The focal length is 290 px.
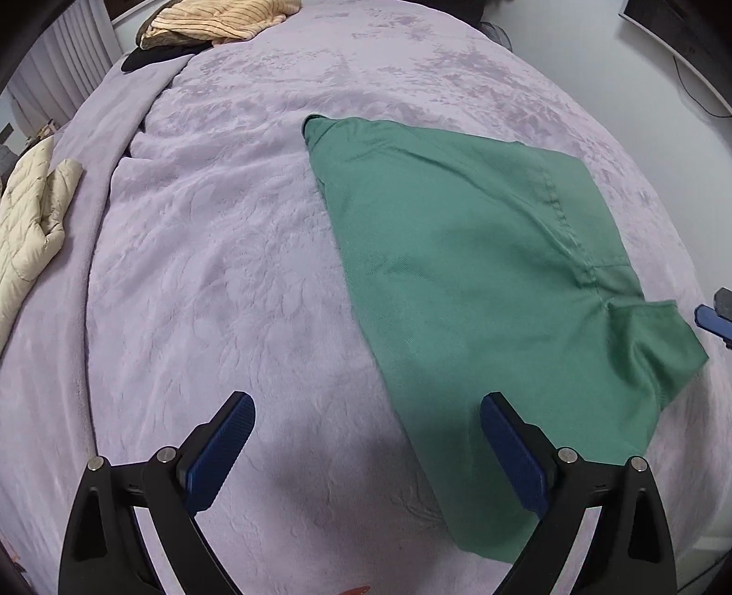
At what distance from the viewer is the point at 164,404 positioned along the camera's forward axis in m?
0.18

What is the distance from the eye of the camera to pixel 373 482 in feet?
0.52

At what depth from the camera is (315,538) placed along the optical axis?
0.462ft

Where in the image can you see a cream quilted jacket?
(25, 228)

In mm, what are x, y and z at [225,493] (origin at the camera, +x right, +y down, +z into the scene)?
(-100, 137, 150)

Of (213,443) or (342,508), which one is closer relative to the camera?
(213,443)

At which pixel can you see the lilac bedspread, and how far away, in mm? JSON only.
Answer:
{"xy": [224, 274], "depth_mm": 216}

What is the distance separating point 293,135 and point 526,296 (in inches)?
10.40

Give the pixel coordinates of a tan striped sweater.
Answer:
[224, 19]

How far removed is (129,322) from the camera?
8.18 inches

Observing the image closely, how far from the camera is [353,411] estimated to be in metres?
0.18

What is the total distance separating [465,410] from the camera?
0.447 ft

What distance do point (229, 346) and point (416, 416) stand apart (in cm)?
14.3

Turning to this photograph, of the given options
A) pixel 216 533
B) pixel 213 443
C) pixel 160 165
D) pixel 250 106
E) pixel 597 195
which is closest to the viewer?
pixel 213 443

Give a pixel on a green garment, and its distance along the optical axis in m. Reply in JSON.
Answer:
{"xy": [480, 284], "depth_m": 0.163}

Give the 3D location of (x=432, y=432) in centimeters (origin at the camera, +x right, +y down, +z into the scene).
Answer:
(3.6, 7.2, 14.0)

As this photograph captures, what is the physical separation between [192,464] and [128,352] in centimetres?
22.3

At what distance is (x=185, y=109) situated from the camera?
33.2cm

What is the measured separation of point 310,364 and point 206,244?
14.5cm

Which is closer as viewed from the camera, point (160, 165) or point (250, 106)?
point (160, 165)

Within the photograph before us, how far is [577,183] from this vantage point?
0.18 m
